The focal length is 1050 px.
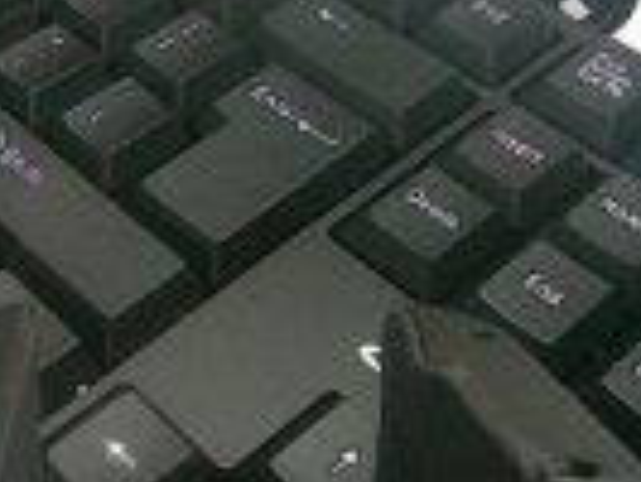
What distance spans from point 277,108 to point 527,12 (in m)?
0.047

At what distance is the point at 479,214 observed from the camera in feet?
0.501

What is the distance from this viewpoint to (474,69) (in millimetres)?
179

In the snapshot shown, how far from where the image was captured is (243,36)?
17.9 centimetres

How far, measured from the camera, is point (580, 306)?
0.471ft

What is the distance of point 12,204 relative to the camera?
0.485ft

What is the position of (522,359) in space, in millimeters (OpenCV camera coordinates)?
(16, 10, 90)

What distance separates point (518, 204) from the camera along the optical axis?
0.156 metres

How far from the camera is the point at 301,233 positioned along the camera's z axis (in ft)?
0.502

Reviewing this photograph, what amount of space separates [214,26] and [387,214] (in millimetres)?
48

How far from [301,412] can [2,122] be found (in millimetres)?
66

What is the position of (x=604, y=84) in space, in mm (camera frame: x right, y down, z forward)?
(42, -23, 173)

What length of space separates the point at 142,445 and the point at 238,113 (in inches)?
2.34

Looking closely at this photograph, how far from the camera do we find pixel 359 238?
0.501ft

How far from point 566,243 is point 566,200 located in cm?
1.0

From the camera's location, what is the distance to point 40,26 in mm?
177

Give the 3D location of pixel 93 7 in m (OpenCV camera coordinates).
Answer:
(-0.039, -0.040, 0.178)
